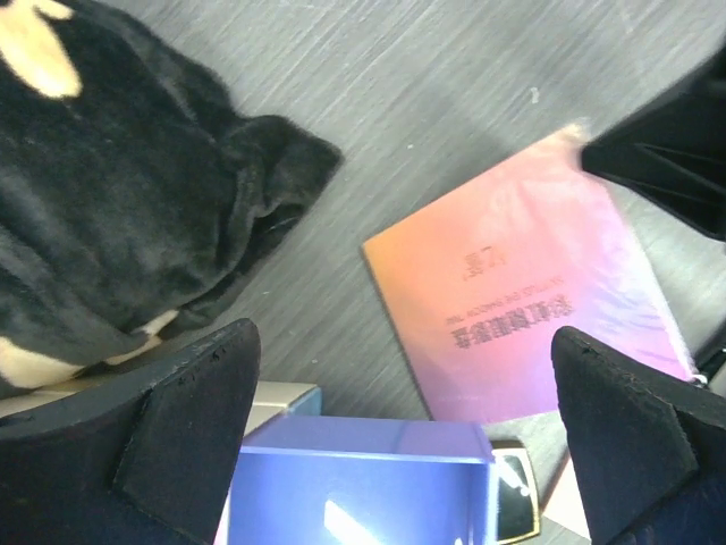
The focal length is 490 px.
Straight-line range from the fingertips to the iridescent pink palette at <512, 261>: 15.6cm.
